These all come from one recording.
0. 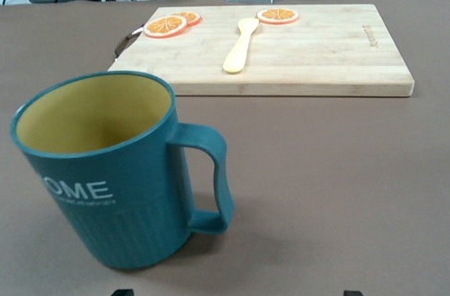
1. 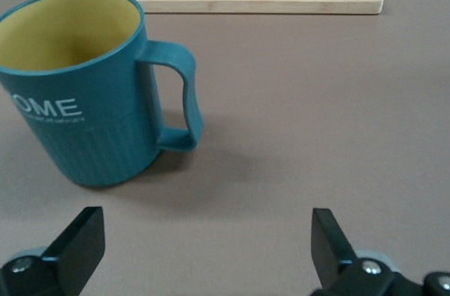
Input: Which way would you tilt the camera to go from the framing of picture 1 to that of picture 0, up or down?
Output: up
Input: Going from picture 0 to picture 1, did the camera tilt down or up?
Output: down
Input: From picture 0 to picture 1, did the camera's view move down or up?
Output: down
